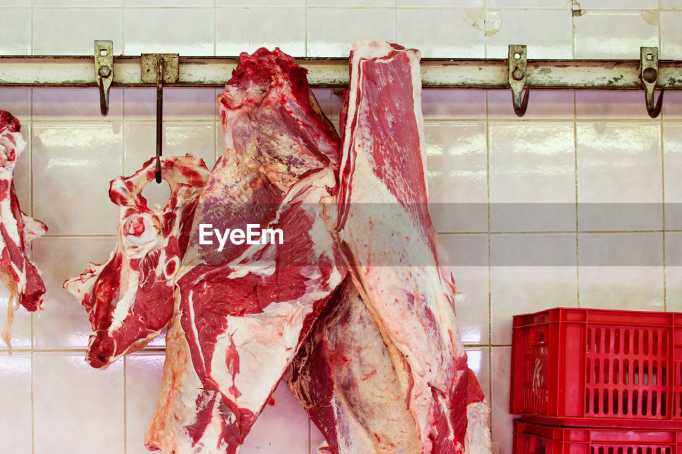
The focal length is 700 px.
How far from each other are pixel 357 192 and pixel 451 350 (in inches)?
21.6

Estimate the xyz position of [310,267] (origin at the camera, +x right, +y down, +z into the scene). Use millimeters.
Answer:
(-89, 119, 2081)

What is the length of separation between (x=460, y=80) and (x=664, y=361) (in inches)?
47.2

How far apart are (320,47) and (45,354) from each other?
5.30 ft

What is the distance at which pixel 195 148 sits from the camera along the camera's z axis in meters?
2.74

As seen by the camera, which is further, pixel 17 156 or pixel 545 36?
pixel 545 36

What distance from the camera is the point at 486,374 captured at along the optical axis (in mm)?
2802

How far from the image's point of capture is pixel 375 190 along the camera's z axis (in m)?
2.10

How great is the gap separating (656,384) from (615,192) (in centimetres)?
82

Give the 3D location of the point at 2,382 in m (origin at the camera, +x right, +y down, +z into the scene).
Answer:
(-1.31, 0.60, 2.66)

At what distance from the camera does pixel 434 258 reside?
2154 millimetres

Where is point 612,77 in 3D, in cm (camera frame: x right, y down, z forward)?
(98, -54, 261)

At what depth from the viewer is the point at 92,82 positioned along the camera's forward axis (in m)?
2.43

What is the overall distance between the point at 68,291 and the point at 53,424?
0.57 metres

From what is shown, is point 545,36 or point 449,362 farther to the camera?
point 545,36

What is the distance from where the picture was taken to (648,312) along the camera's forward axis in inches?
95.4

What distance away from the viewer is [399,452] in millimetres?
2291

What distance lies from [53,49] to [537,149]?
1.97 metres

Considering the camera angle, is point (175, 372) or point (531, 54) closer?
point (175, 372)

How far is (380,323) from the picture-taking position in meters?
2.09

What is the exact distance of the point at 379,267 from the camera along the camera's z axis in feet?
6.66
